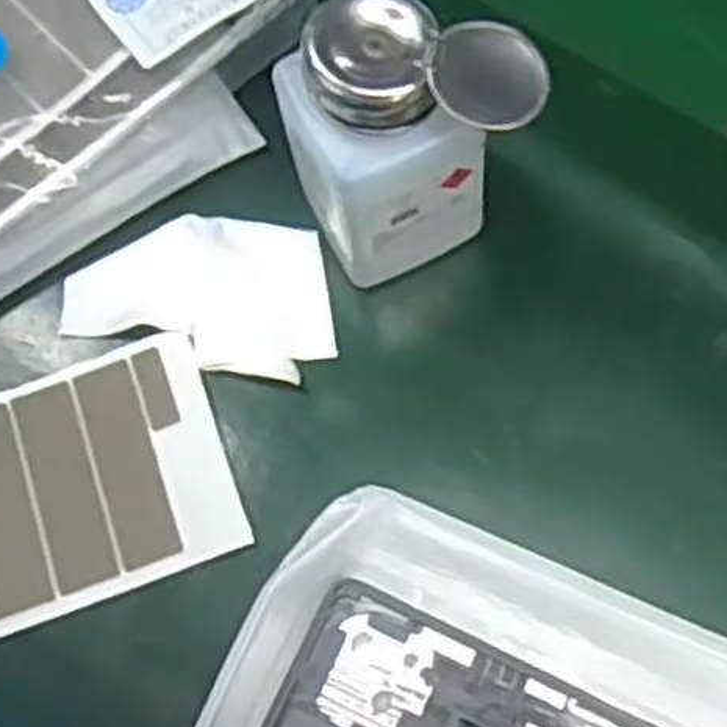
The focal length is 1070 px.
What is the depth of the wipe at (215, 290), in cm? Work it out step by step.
Edge pixels: (63, 287), (335, 333)
Actual size ≈ 9.8 cm
Size in the image = √((335 - 63)² + (333 - 287)²) = 276 px
Distance = focal length · actual size / size in the image = 1070 · 9.8 / 276 = 38.0 cm
